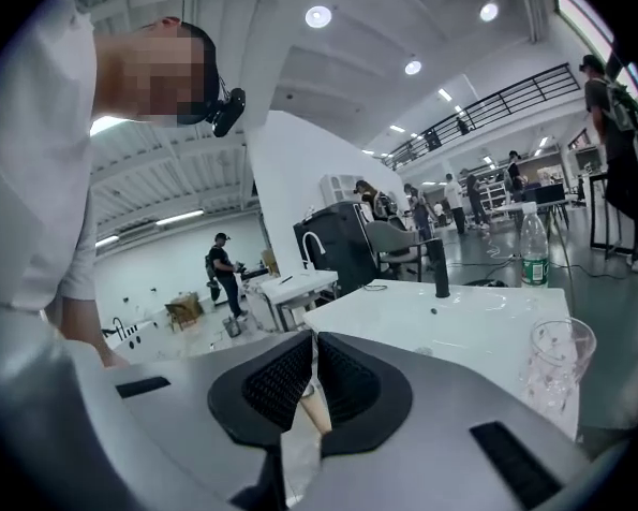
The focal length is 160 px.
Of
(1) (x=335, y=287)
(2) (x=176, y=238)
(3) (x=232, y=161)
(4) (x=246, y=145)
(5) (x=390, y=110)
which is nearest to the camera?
(1) (x=335, y=287)

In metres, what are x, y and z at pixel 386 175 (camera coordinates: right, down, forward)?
(1.660, -1.944, 3.560)

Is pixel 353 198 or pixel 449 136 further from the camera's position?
pixel 449 136

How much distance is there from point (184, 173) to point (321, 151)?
2.494 metres

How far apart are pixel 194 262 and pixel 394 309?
479.8 cm

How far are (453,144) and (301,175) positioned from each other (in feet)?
15.296

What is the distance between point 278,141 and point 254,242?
266.3 cm

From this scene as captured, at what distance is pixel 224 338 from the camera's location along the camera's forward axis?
2172 millimetres

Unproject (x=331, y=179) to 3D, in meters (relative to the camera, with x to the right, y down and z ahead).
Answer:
(0.227, -1.311, 2.647)

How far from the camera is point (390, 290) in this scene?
1.977 feet

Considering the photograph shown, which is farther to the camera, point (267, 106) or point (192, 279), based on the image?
point (192, 279)

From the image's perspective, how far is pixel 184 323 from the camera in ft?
10.111

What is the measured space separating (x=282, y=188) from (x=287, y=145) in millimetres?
1319

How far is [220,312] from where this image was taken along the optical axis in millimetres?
3493

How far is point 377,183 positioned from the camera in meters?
3.355

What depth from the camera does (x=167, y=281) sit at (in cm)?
331.4

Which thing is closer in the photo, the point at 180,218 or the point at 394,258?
the point at 394,258

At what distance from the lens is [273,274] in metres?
2.035

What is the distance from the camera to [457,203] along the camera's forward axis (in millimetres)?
3080

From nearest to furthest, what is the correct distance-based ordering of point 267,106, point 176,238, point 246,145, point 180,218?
point 267,106 → point 246,145 → point 180,218 → point 176,238

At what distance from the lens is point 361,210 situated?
156.0 cm

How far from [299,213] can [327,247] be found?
1186 mm

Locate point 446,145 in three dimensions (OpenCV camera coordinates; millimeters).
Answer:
(3817, -3229, 3514)
